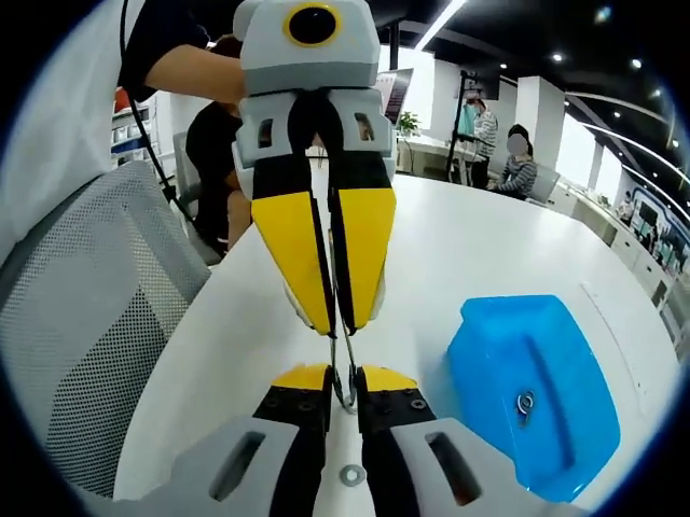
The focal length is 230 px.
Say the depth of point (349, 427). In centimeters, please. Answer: 11.7 cm
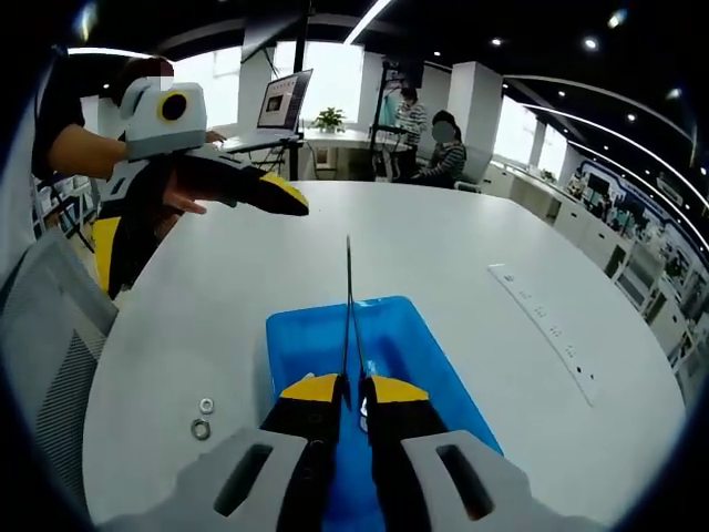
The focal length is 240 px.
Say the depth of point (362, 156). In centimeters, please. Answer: 241.1 cm
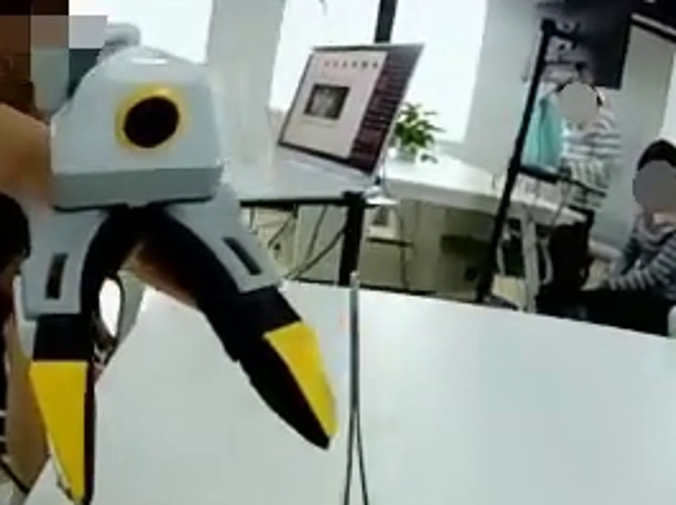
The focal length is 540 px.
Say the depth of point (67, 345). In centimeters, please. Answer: 16.8 cm
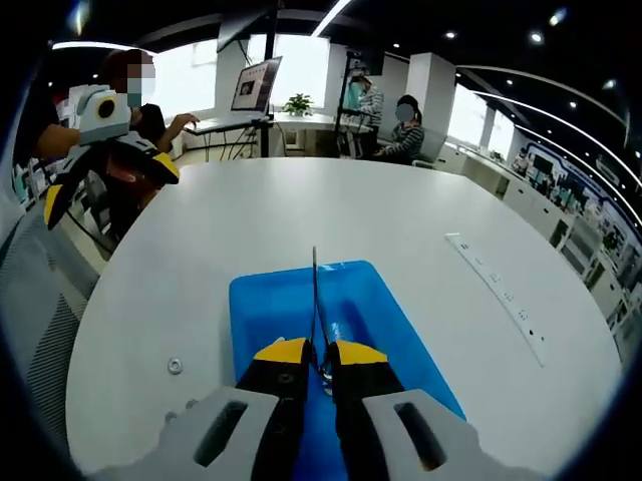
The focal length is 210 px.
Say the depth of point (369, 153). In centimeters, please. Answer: 222.8 cm
